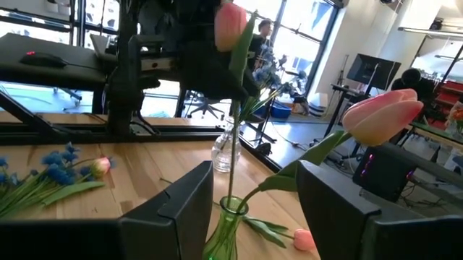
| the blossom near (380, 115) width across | 2.7 centimetres |
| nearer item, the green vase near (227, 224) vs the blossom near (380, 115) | The blossom |
